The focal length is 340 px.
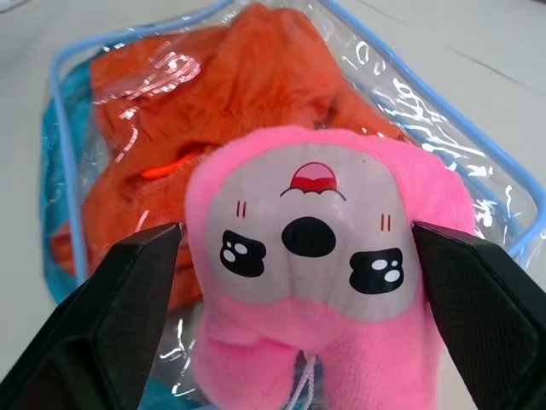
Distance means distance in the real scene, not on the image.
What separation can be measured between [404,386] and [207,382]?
0.056m

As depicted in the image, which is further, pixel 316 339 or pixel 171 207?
pixel 171 207

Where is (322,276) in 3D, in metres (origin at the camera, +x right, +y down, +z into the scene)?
(0.014, 0.019, 0.087)

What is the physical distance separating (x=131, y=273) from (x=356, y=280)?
0.053 metres

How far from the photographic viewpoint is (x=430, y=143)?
0.183 m

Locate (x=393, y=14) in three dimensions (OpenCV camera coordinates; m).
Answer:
(0.106, -0.161, 0.288)

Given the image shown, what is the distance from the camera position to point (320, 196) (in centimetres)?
8.9

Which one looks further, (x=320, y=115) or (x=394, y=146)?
(x=320, y=115)

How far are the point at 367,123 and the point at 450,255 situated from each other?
104 mm

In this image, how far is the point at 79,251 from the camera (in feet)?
0.494

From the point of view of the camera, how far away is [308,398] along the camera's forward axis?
0.335ft

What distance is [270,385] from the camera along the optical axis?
101 millimetres

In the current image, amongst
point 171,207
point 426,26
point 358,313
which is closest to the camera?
point 358,313

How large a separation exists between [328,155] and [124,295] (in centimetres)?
6.3

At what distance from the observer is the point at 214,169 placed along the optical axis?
0.337 ft

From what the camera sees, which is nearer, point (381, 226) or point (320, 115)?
point (381, 226)

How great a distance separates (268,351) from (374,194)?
0.053 m

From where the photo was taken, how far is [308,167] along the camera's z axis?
9.5cm

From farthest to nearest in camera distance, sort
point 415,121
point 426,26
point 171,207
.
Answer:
point 426,26 > point 415,121 > point 171,207

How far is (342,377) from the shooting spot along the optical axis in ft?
0.291

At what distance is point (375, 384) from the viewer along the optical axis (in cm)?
8.6

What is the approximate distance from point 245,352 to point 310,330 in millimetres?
21

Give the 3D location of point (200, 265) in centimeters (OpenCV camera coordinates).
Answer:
(-2.0, 1.8, 9.8)
